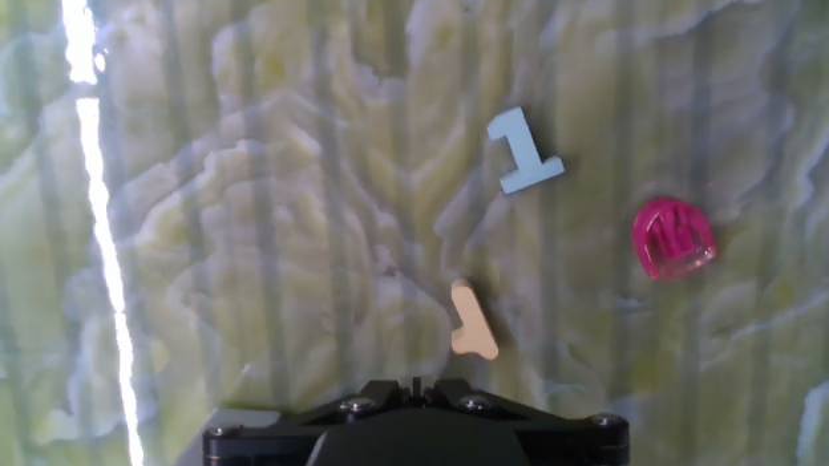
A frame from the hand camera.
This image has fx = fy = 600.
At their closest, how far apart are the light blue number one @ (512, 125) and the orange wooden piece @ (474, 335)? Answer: 5.3 centimetres.
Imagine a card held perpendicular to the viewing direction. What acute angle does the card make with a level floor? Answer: 14 deg.
